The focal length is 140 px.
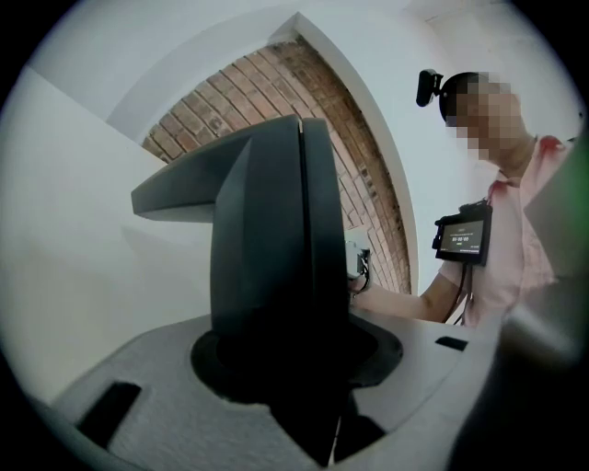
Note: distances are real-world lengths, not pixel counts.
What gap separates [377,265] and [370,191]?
542mm

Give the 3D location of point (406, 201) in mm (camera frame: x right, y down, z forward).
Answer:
(602, -169, 619)

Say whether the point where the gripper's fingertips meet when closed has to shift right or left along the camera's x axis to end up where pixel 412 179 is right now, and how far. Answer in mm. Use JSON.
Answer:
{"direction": "right", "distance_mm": 578}

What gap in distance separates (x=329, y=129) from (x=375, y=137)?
0.723 ft

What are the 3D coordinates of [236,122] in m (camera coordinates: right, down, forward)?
(-0.212, -0.402, 0.402)

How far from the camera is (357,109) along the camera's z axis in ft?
1.60

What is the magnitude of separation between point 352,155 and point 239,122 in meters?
0.49

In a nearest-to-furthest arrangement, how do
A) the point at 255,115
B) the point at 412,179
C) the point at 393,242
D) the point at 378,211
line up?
the point at 255,115 → the point at 412,179 → the point at 378,211 → the point at 393,242

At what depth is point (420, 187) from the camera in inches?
22.59

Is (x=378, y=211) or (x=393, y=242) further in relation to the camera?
(x=393, y=242)

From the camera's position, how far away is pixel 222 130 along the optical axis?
0.40 meters

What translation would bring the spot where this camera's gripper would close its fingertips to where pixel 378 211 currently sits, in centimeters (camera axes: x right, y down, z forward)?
(47.6, -18.1, 61.1)

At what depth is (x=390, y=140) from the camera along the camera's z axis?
1.478 feet

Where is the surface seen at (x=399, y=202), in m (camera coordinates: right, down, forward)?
(0.598, -0.173, 0.668)

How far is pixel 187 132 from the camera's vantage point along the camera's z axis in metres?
0.36

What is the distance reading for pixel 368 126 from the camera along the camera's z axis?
20.92 inches

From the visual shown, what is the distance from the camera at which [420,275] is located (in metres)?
0.94

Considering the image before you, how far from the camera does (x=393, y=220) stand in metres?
0.79

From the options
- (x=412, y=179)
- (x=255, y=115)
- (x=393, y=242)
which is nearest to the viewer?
(x=255, y=115)

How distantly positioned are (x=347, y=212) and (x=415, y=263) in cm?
81.9

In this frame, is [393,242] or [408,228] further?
[393,242]

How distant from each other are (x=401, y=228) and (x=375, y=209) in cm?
35.1

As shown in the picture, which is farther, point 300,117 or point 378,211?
point 378,211

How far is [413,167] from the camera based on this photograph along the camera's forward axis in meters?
0.51

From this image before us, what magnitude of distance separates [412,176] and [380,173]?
6.58 inches

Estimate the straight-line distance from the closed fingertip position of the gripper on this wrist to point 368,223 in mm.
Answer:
750
